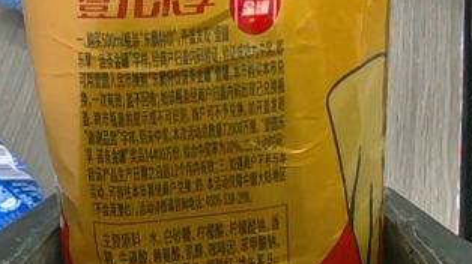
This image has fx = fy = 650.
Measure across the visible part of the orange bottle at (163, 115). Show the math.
True size ≈ 5.4 cm
Endpoints: (42, 115), (385, 115)
Apparent size = 385 - 42 = 343 px
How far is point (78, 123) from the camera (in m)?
0.09
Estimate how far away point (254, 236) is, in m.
0.10
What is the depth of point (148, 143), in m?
0.09
